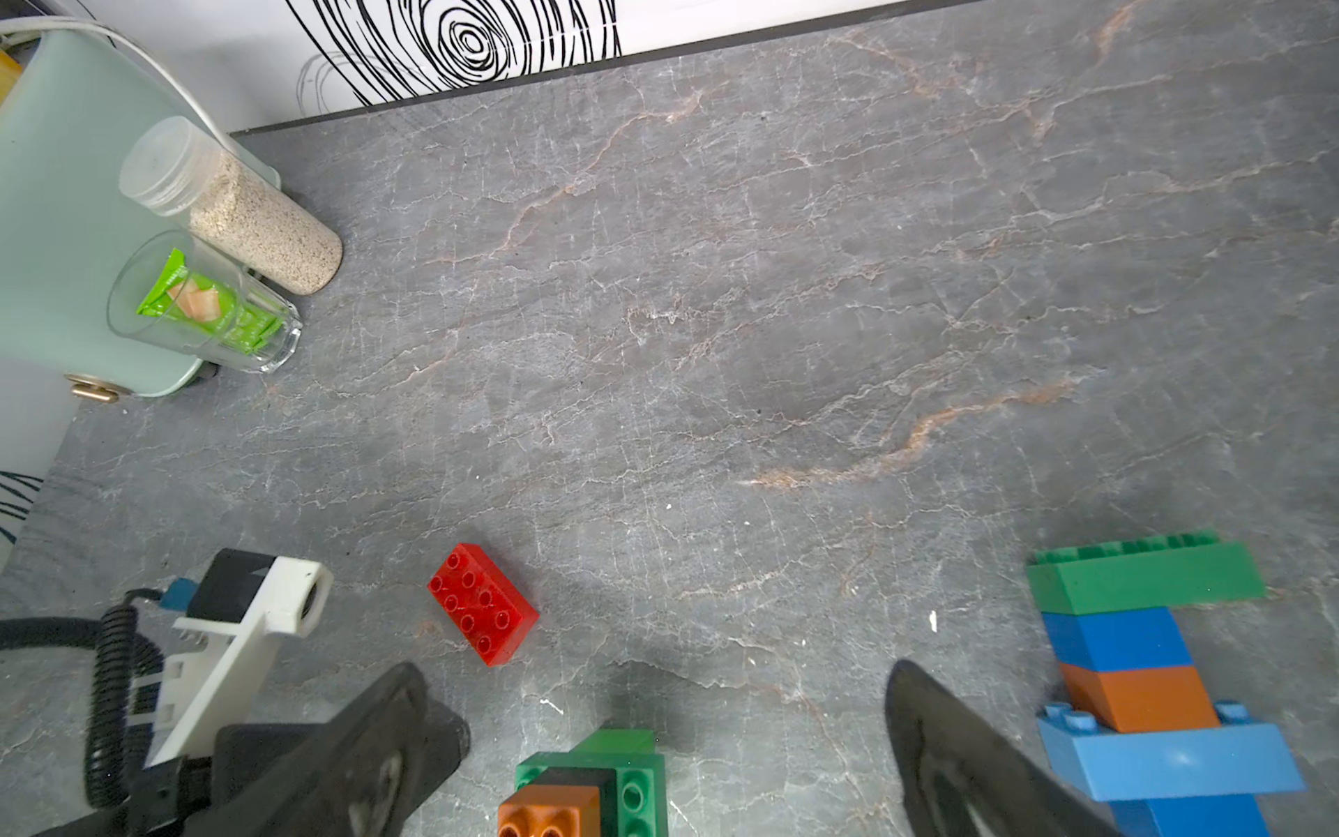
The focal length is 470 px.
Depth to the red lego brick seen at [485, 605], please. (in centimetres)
27.0 centimetres

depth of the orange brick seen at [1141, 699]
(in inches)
7.0 inches

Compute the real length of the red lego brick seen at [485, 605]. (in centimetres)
6.5 centimetres

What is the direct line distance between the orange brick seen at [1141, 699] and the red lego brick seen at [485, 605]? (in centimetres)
29.7 centimetres

